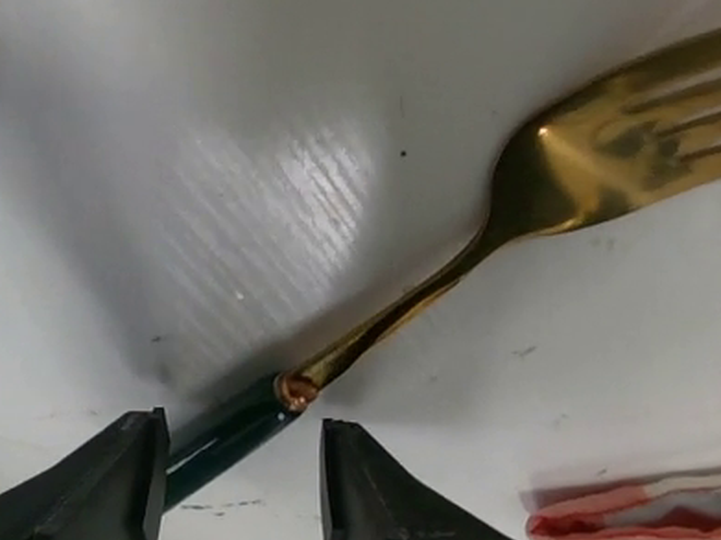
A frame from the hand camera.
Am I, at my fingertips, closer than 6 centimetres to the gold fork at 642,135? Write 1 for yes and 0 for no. 0
